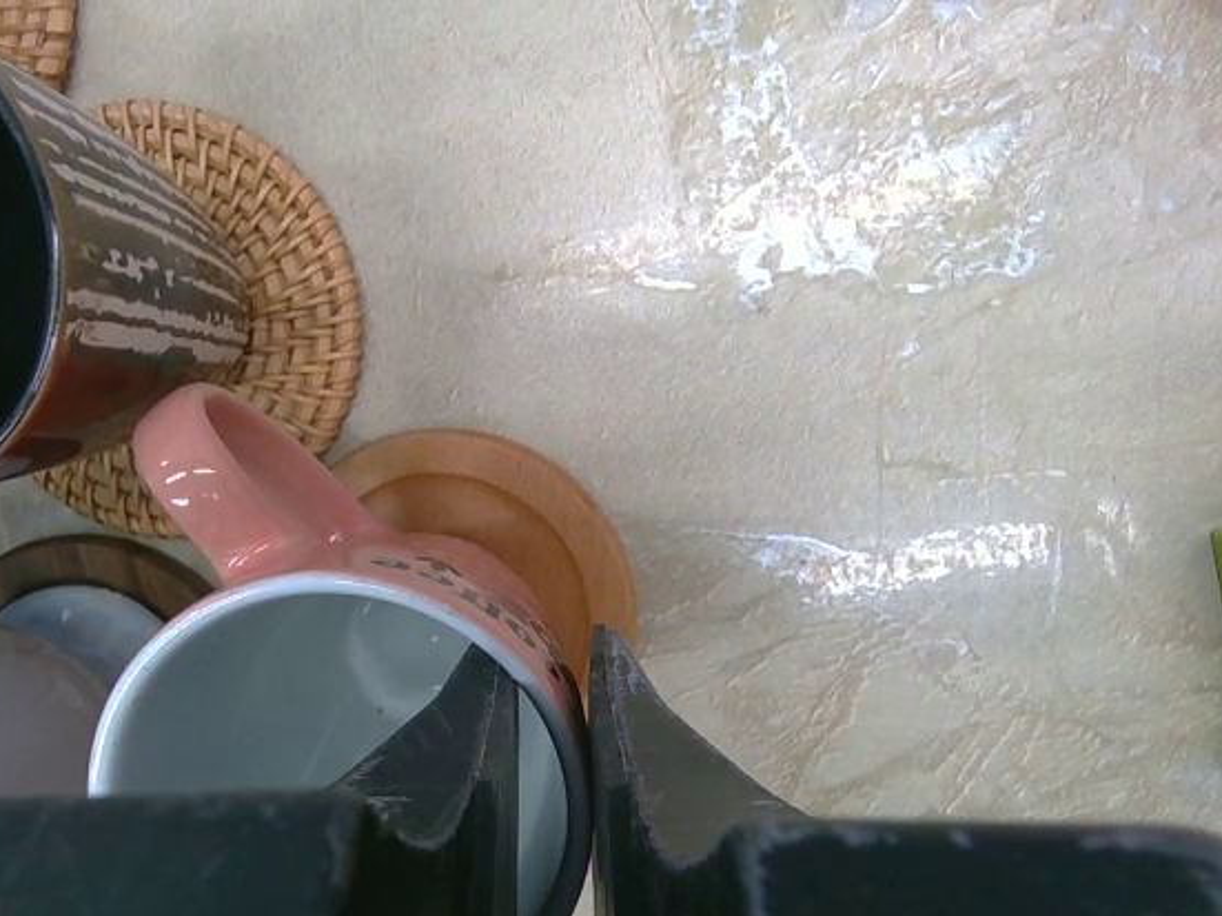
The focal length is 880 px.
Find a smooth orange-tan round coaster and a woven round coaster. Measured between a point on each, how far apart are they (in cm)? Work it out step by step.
Smooth orange-tan round coaster: at (482, 489), depth ≈ 19.8 cm
Woven round coaster: at (298, 371), depth ≈ 19.8 cm
Difference in the image plane ≈ 5.0 cm
Depth difference = 19.8 - 19.8 = 0.0 cm
Distance = √(difference in the image plane² + depth difference²) = √(5.0² + 0.0²) = 5.0 cm
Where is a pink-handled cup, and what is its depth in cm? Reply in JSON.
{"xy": [338, 626], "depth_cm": 16.2}
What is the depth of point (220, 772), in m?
0.141
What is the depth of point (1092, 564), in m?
0.190
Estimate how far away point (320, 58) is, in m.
0.190
